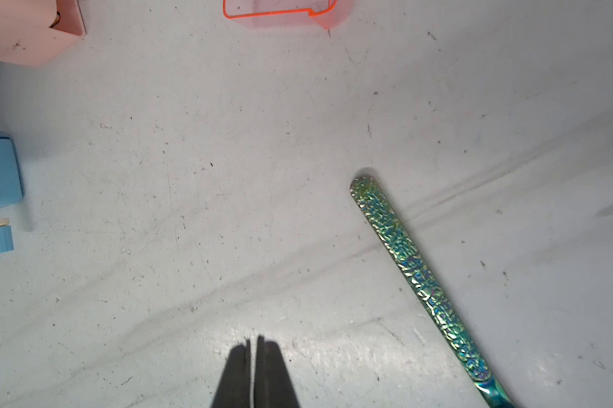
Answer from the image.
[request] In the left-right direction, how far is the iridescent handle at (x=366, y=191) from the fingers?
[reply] Right by 6cm
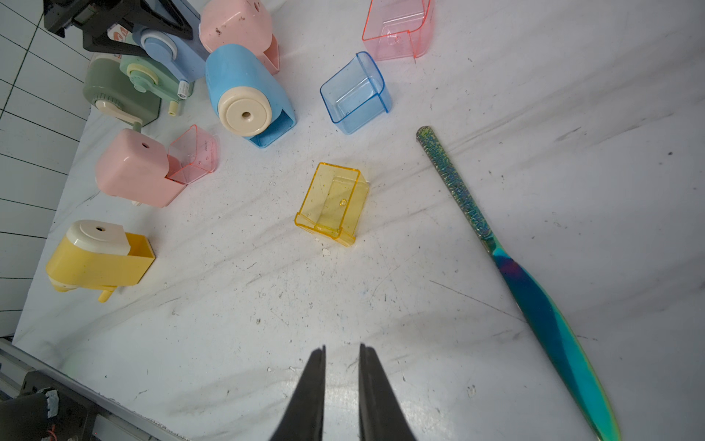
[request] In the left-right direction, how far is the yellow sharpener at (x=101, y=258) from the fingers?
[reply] Left by 28cm
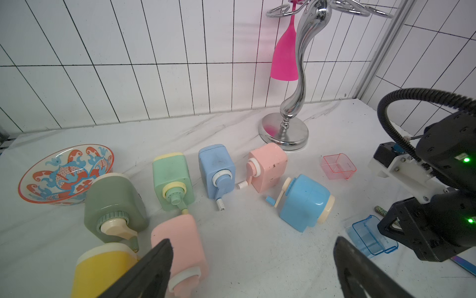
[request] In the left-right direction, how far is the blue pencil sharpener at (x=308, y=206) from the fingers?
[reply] Right by 9cm
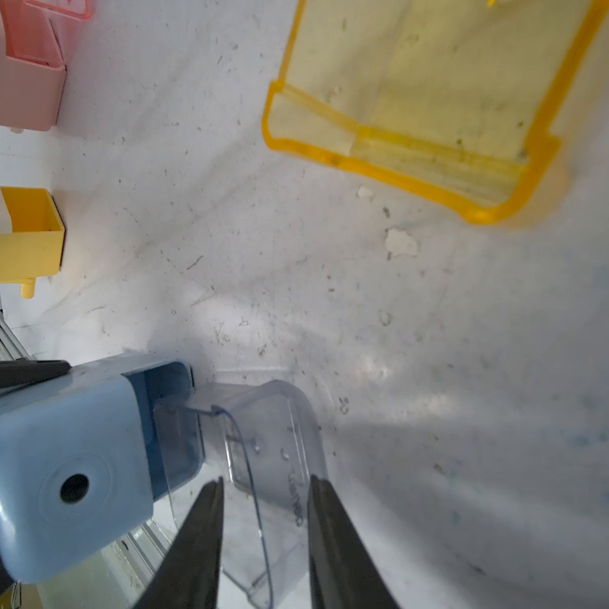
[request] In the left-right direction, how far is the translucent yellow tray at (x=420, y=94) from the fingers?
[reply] Right by 3cm
